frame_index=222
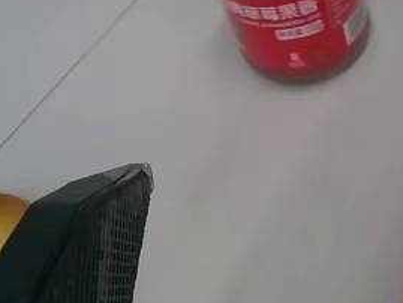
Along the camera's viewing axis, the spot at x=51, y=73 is 12 inches out.
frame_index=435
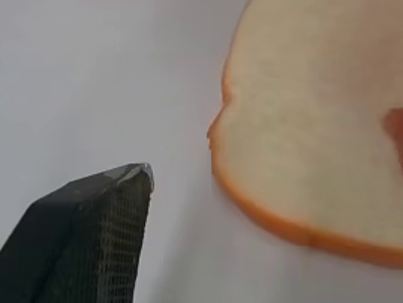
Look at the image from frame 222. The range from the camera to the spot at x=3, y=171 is 11 inches.
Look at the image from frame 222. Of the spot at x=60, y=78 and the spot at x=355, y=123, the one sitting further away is the spot at x=60, y=78.
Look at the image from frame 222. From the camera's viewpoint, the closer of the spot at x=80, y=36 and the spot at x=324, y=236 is the spot at x=324, y=236.
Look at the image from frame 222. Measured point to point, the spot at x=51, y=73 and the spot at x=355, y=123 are 6 inches apart.
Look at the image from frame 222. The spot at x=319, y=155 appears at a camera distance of 9 inches.
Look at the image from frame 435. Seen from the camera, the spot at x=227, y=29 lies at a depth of 8 inches.
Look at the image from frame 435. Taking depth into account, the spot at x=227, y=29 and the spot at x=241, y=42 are 1 inch apart.
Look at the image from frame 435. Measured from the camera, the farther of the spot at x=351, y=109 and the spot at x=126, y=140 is the spot at x=126, y=140.
